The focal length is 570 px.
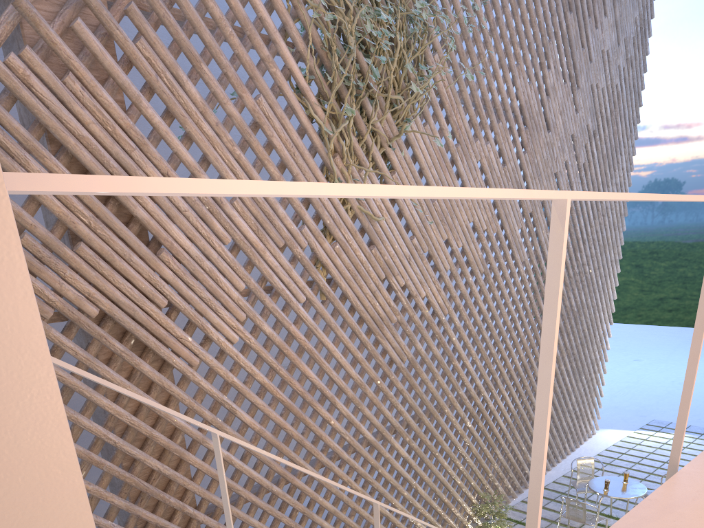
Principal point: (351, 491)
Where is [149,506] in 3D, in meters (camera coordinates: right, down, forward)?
(-0.70, 0.05, 1.94)

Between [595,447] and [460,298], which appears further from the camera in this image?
[595,447]

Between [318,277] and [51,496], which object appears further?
[318,277]

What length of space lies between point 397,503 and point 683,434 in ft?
6.36

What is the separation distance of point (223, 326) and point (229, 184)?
165cm

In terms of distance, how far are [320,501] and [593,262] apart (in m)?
3.41

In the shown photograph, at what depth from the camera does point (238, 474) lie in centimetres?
218

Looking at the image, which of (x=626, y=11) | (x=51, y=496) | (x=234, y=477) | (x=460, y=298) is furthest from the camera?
(x=626, y=11)

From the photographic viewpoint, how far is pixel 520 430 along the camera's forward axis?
411cm

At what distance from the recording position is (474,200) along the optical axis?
2925 mm

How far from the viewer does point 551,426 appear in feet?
14.9

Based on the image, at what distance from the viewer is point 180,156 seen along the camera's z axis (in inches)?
65.5

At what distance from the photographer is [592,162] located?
13.1 ft

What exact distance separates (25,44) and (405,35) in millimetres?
1505

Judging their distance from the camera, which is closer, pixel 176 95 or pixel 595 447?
pixel 176 95

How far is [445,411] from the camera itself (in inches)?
126

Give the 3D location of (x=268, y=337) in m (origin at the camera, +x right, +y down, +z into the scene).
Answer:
(-0.31, -0.57, 2.09)

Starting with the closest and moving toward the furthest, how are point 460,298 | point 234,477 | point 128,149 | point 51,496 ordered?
point 51,496 < point 128,149 < point 234,477 < point 460,298

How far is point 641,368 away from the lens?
26.1ft

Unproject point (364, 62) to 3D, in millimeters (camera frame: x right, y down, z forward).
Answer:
(45, -1611, 2126)

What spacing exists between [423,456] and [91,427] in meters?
1.86

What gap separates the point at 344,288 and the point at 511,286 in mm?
1579

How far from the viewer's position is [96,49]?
4.68ft
